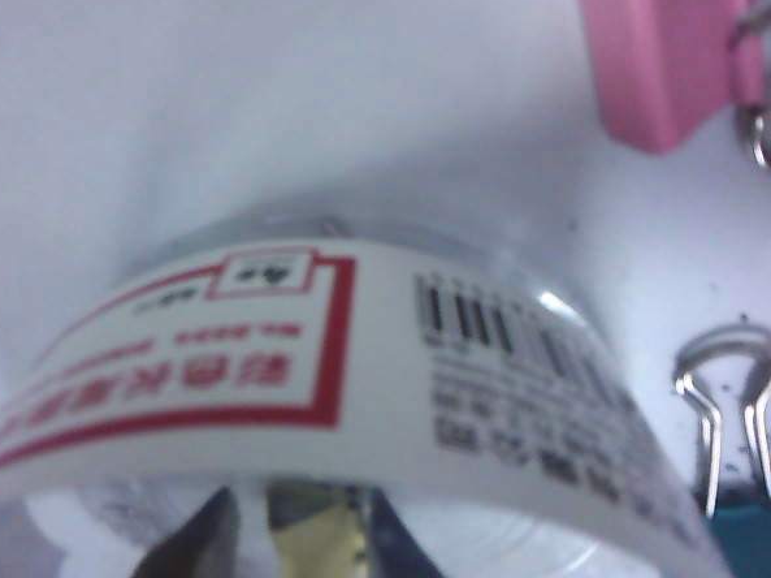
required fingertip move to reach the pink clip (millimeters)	right by 42, up by 67, forward by 5
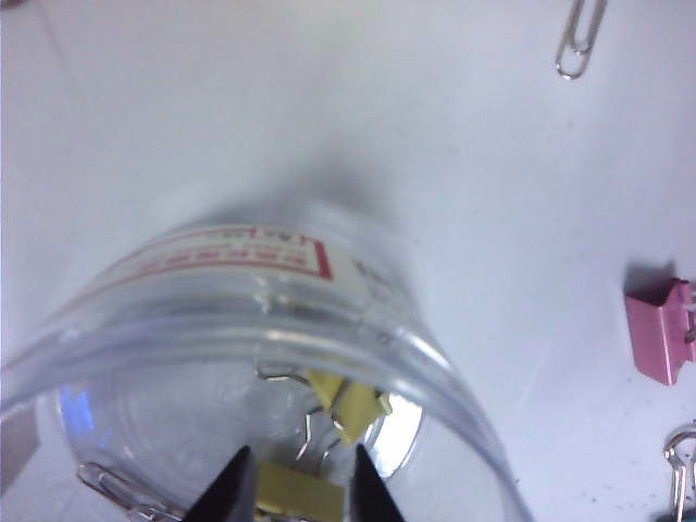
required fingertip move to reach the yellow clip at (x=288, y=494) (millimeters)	left by 9, down by 42, forward by 18
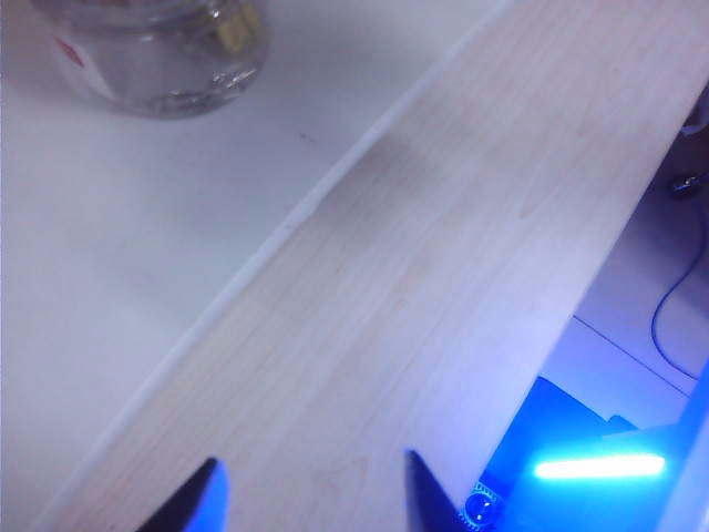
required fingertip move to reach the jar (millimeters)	left by 93, up by 49, forward by 201
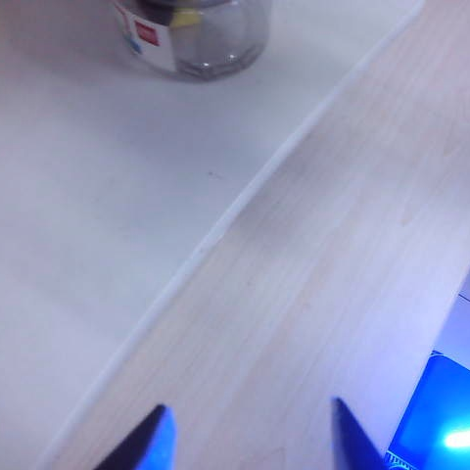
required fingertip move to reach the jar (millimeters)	left by 45, up by 54, forward by 217
